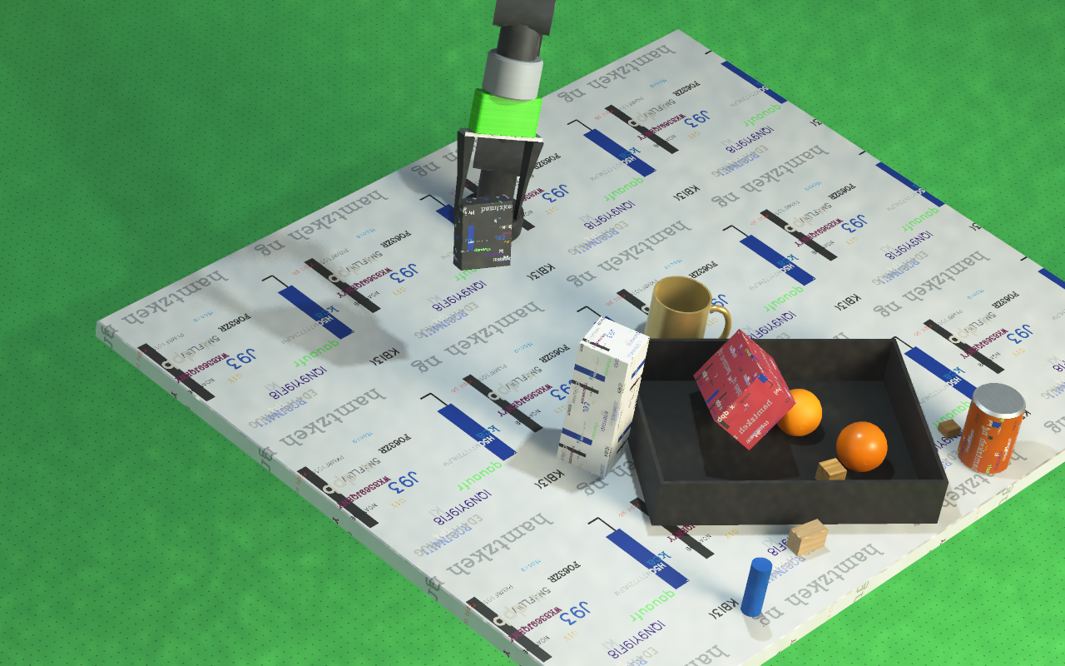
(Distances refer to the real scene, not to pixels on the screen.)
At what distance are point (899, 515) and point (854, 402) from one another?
248mm

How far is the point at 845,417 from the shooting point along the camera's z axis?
5456 mm

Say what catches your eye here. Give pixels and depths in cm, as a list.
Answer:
- can (991,428): 535.3 cm
- block (807,537): 520.6 cm

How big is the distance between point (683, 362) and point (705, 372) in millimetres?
61

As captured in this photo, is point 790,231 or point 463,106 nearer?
point 790,231

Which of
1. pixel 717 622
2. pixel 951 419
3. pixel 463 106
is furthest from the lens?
pixel 463 106

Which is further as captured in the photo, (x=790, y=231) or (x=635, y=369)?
(x=790, y=231)

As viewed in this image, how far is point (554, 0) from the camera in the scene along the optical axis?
16.854 feet

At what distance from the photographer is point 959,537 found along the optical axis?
6.34 m

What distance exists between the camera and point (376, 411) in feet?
17.47

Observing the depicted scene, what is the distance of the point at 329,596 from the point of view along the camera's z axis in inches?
237.04

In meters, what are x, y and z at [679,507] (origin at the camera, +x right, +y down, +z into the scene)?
(0.195, 0.232, 5.212)

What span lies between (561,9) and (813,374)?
6.539 feet

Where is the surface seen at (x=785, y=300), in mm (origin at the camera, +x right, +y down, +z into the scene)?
(365, -46, 5646)

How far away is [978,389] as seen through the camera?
537.5cm

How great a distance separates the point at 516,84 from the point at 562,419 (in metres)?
0.49

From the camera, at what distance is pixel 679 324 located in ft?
17.77

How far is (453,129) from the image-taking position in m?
7.00
